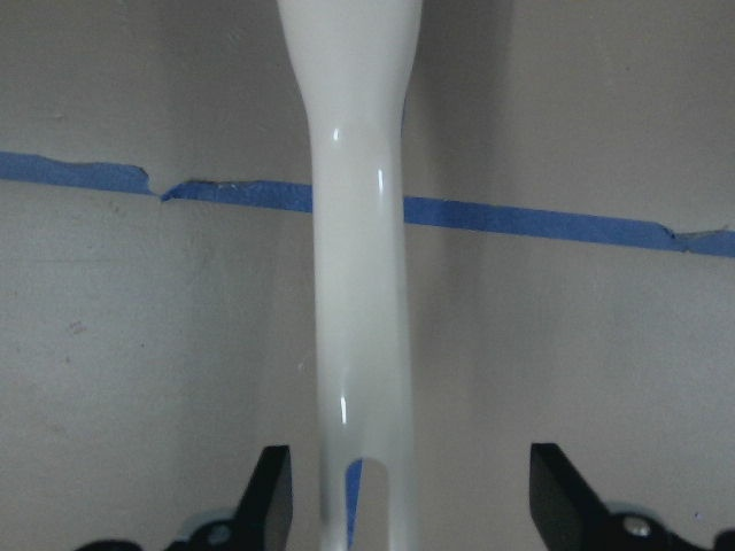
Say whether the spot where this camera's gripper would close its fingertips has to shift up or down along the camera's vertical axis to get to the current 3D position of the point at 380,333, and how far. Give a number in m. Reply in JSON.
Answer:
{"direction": "up", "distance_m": 0.046}

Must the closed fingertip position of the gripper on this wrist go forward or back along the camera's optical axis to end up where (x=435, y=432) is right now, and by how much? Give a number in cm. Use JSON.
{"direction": "forward", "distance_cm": 5.5}

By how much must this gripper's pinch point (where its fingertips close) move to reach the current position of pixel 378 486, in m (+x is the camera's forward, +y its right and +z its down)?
(0.061, -0.009, 0.029)

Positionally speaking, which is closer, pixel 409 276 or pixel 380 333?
pixel 380 333

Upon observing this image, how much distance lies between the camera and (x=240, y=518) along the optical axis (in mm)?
113

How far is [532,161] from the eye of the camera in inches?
7.43

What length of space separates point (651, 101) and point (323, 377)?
0.490 feet

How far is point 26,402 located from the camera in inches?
8.34

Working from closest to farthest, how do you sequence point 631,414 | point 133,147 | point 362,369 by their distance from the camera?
1. point 362,369
2. point 133,147
3. point 631,414

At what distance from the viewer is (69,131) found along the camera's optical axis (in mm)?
187

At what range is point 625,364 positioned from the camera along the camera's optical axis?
20.7 centimetres

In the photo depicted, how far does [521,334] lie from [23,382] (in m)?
0.197

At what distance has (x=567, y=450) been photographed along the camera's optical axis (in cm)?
21.6

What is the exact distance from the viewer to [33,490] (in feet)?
0.728

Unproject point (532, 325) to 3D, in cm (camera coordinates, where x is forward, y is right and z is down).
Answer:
(20.3, 6.0, 2.1)

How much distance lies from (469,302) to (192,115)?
12.1 cm

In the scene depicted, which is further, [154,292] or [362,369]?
[154,292]

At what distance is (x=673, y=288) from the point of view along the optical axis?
0.655ft

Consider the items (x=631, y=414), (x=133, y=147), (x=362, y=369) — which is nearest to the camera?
(x=362, y=369)

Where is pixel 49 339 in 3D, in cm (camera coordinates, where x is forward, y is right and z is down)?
(20.5, -12.6, 2.6)

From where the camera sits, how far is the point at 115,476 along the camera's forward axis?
22.0 centimetres

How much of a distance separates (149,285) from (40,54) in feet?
0.286

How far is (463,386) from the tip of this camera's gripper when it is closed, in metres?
0.058

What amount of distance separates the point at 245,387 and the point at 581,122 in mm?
160

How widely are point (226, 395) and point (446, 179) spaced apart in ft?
0.393

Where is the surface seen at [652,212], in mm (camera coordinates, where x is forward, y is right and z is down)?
(193, 101, -21)
